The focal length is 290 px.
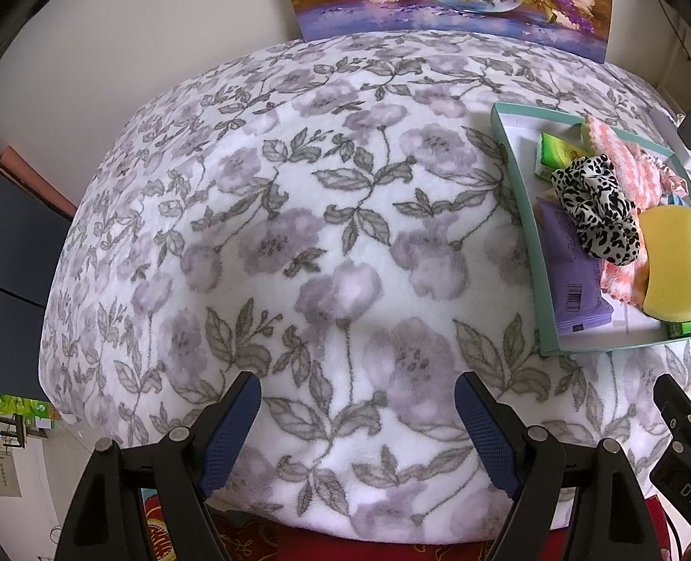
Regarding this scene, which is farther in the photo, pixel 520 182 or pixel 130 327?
pixel 130 327

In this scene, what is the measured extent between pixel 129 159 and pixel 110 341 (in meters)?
0.35

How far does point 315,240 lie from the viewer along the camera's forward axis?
0.23m

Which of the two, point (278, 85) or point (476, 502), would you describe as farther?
point (278, 85)

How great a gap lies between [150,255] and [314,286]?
0.21 meters

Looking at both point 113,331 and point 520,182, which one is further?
point 113,331

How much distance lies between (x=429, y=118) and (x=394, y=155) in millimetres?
68

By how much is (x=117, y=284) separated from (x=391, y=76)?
42.3 cm

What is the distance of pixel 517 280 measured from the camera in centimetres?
18.0

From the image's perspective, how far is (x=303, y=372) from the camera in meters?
0.19

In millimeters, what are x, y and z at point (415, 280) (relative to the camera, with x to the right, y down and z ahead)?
(49, -1, 197)

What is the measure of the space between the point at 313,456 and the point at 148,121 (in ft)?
2.20

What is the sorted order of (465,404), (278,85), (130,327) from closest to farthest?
1. (465,404)
2. (130,327)
3. (278,85)

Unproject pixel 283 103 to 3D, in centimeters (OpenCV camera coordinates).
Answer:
(-8.0, -22.7, 31.2)

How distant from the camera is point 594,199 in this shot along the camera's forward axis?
4.77 inches

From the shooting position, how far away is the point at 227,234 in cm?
25.1

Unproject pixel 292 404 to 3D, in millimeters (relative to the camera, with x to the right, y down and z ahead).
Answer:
(-37, 86, 184)

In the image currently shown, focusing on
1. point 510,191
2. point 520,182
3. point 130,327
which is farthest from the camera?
point 130,327

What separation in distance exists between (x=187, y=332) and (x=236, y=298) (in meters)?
0.06

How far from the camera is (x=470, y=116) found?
0.24m

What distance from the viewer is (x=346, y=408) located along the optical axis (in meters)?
0.18

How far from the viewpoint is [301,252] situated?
22.5 centimetres

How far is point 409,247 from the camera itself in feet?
0.68
